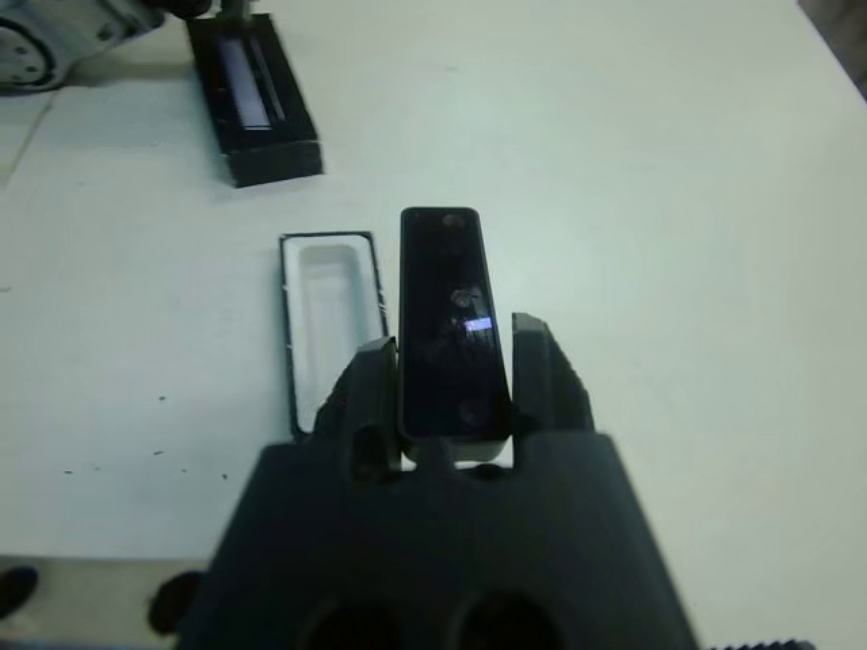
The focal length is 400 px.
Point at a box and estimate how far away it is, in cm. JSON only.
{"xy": [327, 317], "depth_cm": 21.3}
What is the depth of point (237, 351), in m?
0.204
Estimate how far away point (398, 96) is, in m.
0.287
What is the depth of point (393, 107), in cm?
28.3
